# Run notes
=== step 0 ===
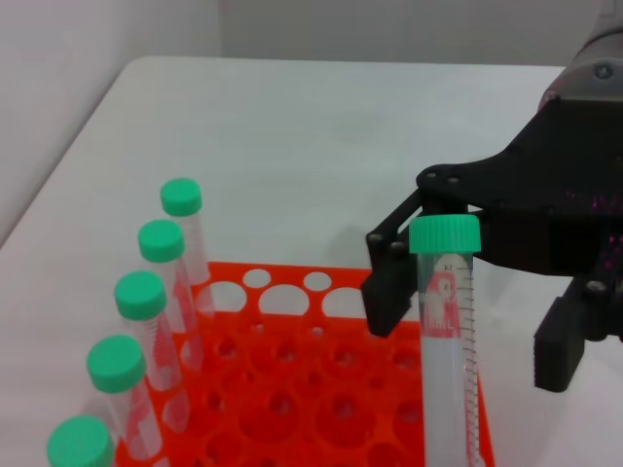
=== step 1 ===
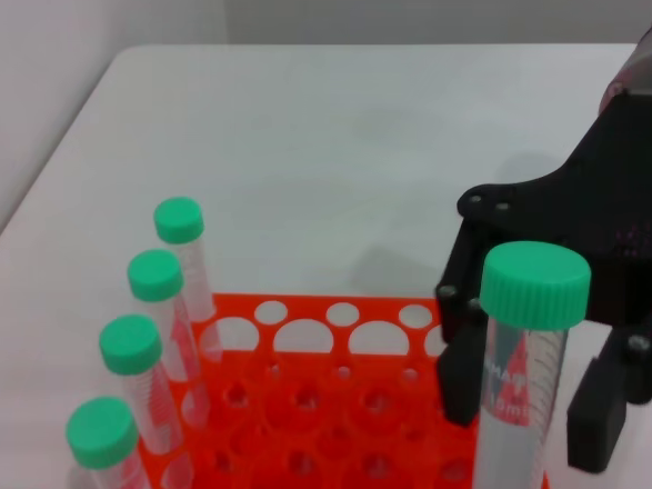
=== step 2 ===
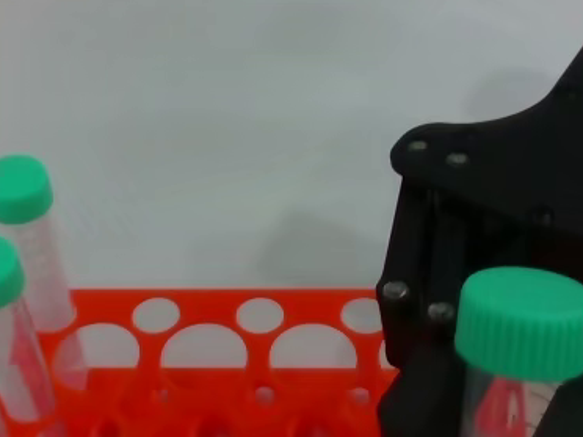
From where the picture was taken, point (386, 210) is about 17.8 inches away.
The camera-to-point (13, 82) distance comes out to 20.9 inches.
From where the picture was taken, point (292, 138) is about 19.4 inches away.
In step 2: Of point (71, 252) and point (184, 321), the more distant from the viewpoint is point (71, 252).
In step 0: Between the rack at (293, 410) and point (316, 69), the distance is 18.5 inches.
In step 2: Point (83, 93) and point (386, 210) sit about 7.3 inches from each other.
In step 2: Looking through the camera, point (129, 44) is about 21.9 inches away.
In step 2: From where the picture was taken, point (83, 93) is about 20.5 inches away.
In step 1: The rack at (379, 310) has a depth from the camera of 13.5 inches.
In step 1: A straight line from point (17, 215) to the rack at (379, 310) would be 11.7 inches long.
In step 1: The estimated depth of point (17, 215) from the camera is 19.5 inches.
